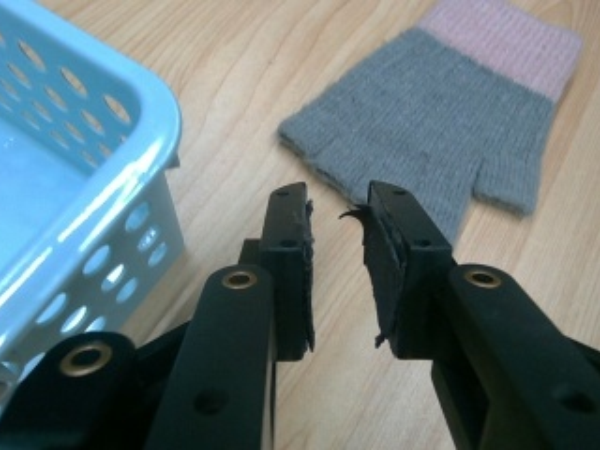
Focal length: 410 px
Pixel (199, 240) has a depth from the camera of 16.5 cm.
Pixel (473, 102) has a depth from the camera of 19.9 cm.
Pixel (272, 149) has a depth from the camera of 18.7 cm.
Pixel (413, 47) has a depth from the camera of 21.0 cm.
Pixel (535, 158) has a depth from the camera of 19.2 cm.
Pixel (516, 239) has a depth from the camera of 17.9 cm.
